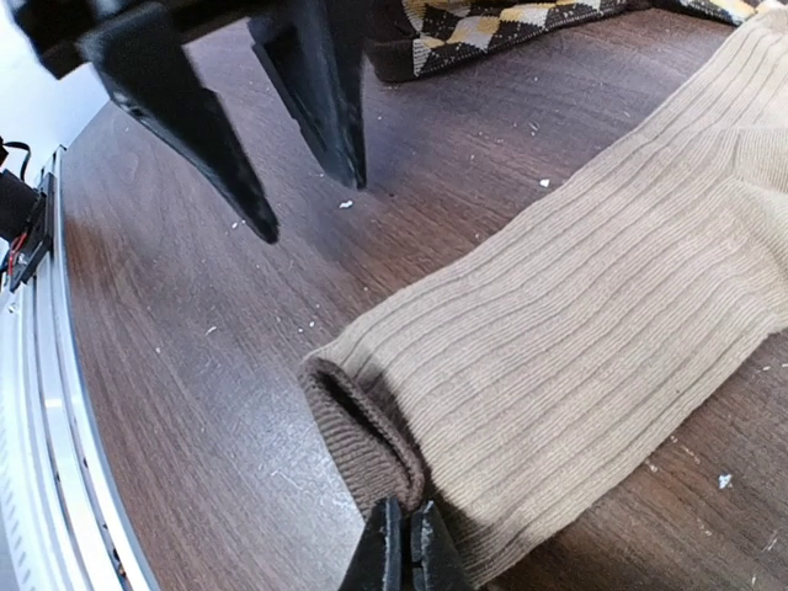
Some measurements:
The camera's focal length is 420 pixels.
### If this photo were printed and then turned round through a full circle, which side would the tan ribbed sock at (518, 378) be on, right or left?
Right

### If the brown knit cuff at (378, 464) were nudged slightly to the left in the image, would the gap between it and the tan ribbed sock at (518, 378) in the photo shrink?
No

